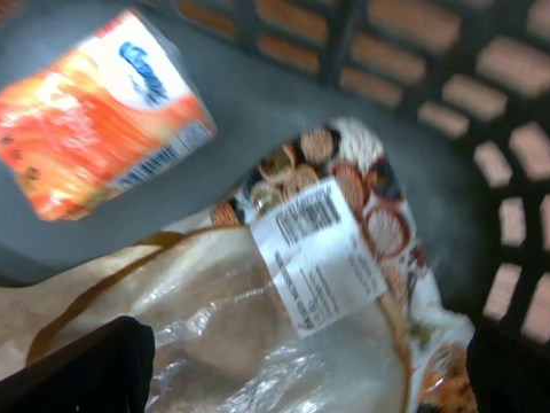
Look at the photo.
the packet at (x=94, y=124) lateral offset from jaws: 8.2 centimetres left
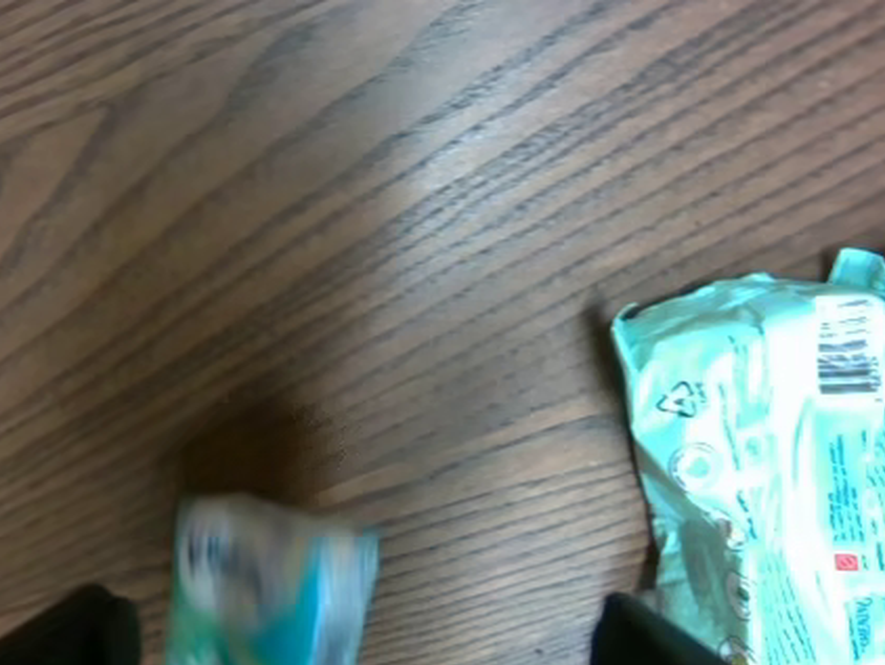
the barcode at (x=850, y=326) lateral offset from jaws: 12.1 centimetres right
